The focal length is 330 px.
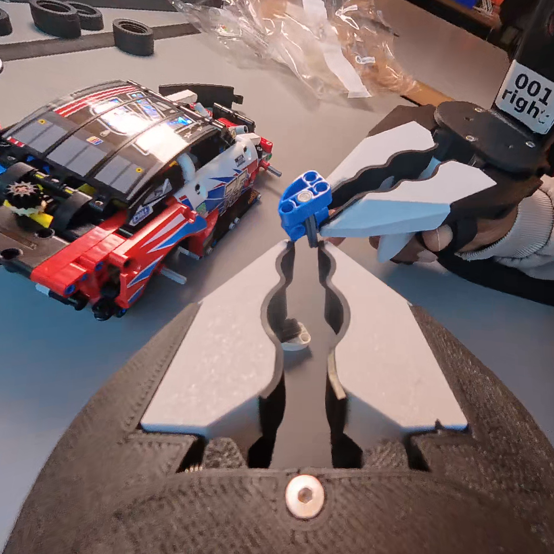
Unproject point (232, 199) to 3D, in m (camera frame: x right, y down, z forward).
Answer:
(-0.034, -0.060, 0.256)

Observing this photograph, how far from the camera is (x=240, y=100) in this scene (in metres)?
0.38

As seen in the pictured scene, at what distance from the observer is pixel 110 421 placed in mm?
68

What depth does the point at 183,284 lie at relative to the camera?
21.8 cm

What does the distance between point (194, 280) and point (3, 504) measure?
0.429 ft

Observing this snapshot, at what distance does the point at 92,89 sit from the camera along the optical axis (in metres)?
0.20

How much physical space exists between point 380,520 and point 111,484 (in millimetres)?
44

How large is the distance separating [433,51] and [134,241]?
1.02m

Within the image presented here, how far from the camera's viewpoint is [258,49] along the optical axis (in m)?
0.48

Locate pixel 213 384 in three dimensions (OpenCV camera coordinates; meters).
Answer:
(-0.014, 0.024, 0.074)

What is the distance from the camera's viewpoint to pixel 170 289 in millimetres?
214

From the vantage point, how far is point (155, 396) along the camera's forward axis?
2.86 inches

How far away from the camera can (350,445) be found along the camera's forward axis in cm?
17.5

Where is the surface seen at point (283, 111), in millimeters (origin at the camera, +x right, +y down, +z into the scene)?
(10, -213, 417)

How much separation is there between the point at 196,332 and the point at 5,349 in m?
0.14

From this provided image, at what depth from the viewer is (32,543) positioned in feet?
0.17
